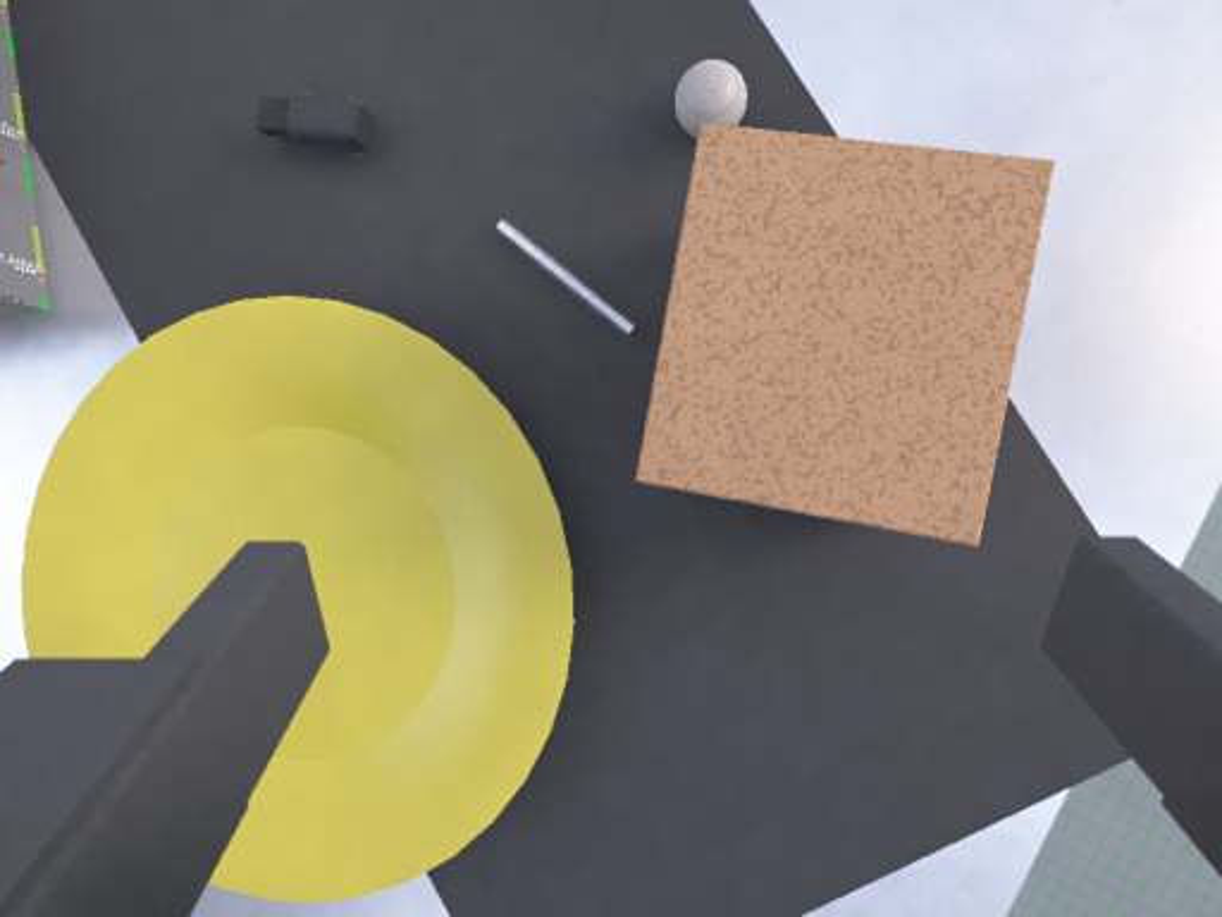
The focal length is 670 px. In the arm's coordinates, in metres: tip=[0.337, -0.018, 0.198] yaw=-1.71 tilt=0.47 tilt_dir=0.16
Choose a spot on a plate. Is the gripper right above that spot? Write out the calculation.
Plate: pixel (387, 555)
Where the gripper would land: (706, 502)
Error right in the picture ≈ -0.139 m
Error up in the picture ≈ -0.024 m
Picture right, in the arm's axes = (cos(yaw), sin(yaw)) = (cos(-1.71), sin(-1.71)) = (-0.139, -0.990)
Picture up, in the arm's axes = (-sin(yaw), cos(yaw)) = (0.990, -0.139)
Move = error right · picture right + error up · picture up = -0.139 · (-0.139, -0.990) + (-0.024) · (0.990, -0.139) = (-0.004, 0.141) m
New position = tip + move = (0.337, -0.018) + (-0.004, 0.141) = (0.333, 0.123) m
Length of the move = √((-0.004)² + 0.141²) = 0.141 m
Lined up (within 0.02 m)? 0.141 ≥ 0.02, so no
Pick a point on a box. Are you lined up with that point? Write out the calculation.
Box: pixel (843, 328)
Where the gripper would land: (706, 502)
Error right in the picture ≈ 0.039 m
Error up in the picture ≈ 0.054 m
Picture right, in the arm's axes = (cos(yaw), sin(yaw)) = (cos(-1.71), sin(-1.71)) = (-0.139, -0.990)
Picture up, in the arm's axes = (-sin(yaw), cos(yaw)) = (0.990, -0.139)
Move = error right · picture right + error up · picture up = 0.039 · (-0.139, -0.990) + 0.054 · (0.990, -0.139) = (0.048, -0.046) m
New position = tip + move = (0.337, -0.018) + (0.048, -0.046) = (0.385, -0.064) m
Length of the move = √(0.048² + (-0.046)²) = 0.066 m
Lined up (within 0.02 m)? 0.066 ≥ 0.02, so no
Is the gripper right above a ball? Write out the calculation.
Ball: pixel (710, 96)
Where the gripper would land: (706, 502)
Error right in the picture ≈ 0.003 m
Error up in the picture ≈ 0.153 m
Picture right, in the arm's axes = (cos(yaw), sin(yaw)) = (cos(-1.71), sin(-1.71)) = (-0.139, -0.990)
Picture up, in the arm's axes = (-sin(yaw), cos(yaw)) = (0.990, -0.139)
Move = error right · picture right + error up · picture up = 0.003 · (-0.139, -0.990) + 0.153 · (0.990, -0.139) = (0.151, -0.024) m
New position = tip + move = (0.337, -0.018) + (0.151, -0.024) = (0.488, -0.042) m
Length of the move = √(0.151² + (-0.024)²) = 0.153 m
Lined up (within 0.02 m)? 0.153 ≥ 0.02, so no
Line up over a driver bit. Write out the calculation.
Driver bit: pixel (566, 278)
Where the gripper would land: (706, 502)
Error right in the picture ≈ -0.058 m
Error up in the picture ≈ 0.094 m
Picture right, in the arm's axes = (cos(yaw), sin(yaw)) = (cos(-1.71), sin(-1.71)) = (-0.139, -0.990)
Picture up, in the arm's axes = (-sin(yaw), cos(yaw)) = (0.990, -0.139)
Move = error right · picture right + error up · picture up = -0.058 · (-0.139, -0.990) + 0.094 · (0.990, -0.139) = (0.101, 0.044) m
New position = tip + move = (0.337, -0.018) + (0.101, 0.044) = (0.438, 0.026) m
Length of the move = √(0.101² + 0.044²) = 0.110 m
Lined up before moving (within 0.02 m)? 0.110 ≥ 0.02, so no
